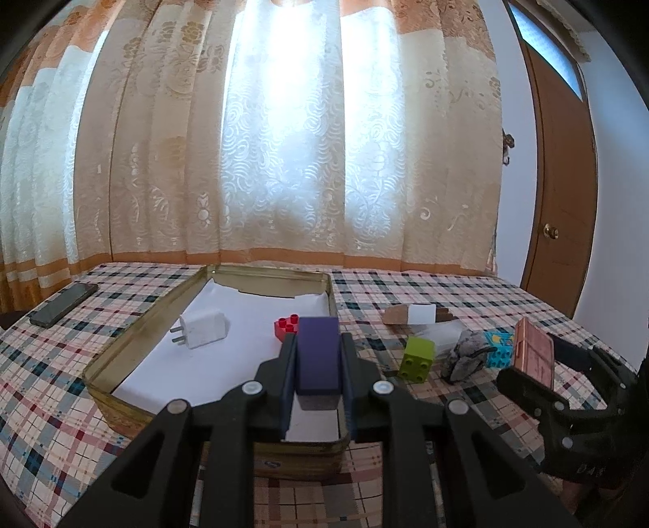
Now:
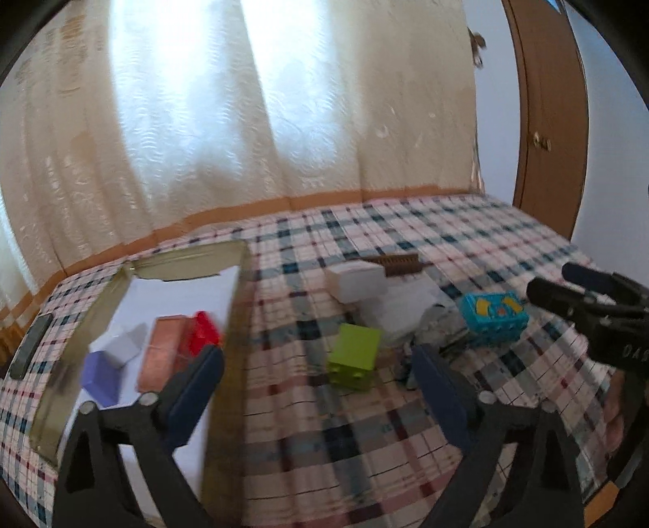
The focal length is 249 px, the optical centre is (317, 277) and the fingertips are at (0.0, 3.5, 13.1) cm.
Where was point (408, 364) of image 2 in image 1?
[452, 364]
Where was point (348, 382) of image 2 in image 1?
[415, 371]
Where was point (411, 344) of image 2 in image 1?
[455, 350]
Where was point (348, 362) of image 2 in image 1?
[417, 354]
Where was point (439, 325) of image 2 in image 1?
[473, 338]
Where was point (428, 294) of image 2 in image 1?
[460, 327]
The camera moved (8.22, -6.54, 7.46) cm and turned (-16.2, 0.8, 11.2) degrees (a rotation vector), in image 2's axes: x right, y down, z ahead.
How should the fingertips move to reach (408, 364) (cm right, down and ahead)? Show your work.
Match in image 1: (452, 364)
Lens distortion: large, but it has little effect on this depth
Corrected for the turn = (452, 364) rotated by (16.2, -0.8, -11.2) degrees = (449, 265)
Shift in y = 265 − 364 = -99 px
Pixels from centre = 265 − 277 = -12 px
Depth = (focal length × move down − pixels from centre × move ahead) / shift = (249 × (-6.54) − (-12) × 7.46) / (-99) = (-1628.46 − (-89.52)) / (-99) = -1538.94 / (-99) = 15.5 cm
Right of the camera ≈ 6.3 cm
Down from the camera ≈ 6.0 cm
Offset = (right, down, depth) − fingertips = (6.3, 6.0, 15.5) − (0.0, 3.5, 13.1) = (6.3, 2.5, 2.4) cm
Between the fingers? no
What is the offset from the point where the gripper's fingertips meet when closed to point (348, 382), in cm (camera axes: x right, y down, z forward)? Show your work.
Match in image 1: (415, 371)
Lens distortion: large, but it has little effect on this depth
Corrected for the turn = (415, 371) rotated by (16.2, -0.8, -11.2) degrees = (415, 278)
Shift in y = 278 − 382 = -104 px
Pixels from centre = 278 − 277 = 1 px
Depth = (focal length × move down − pixels from centre × move ahead) / shift = (249 × (-6.54) − 1 × 7.46) / (-104) = (-1628.46 − 7.46) / (-104) = -1635.92 / (-104) = 15.7 cm
Right of the camera ≈ 2.1 cm
Down from the camera ≈ 7.1 cm
Offset = (right, down, depth) − fingertips = (2.1, 7.1, 15.7) − (0.0, 3.5, 13.1) = (2.1, 3.6, 2.6) cm
Between the fingers? no
